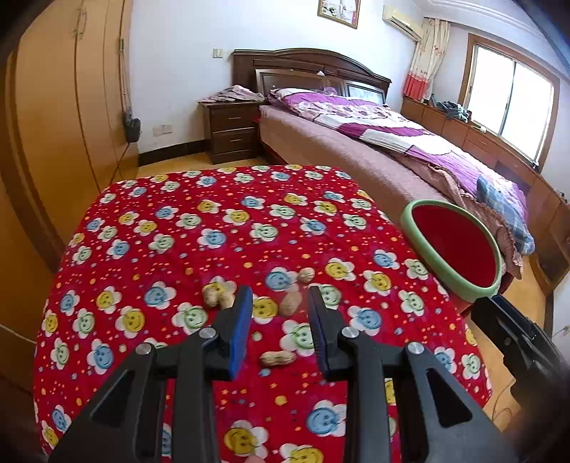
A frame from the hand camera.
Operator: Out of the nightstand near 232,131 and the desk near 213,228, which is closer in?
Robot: the desk
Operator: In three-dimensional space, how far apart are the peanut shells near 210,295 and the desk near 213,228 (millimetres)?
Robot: 122 mm
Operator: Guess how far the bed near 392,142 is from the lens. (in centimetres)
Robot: 92.7 cm
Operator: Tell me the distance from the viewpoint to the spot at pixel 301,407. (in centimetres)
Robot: 14.3 cm
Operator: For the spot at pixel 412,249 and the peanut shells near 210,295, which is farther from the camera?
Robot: the spot at pixel 412,249
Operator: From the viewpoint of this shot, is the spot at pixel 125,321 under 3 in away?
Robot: nope
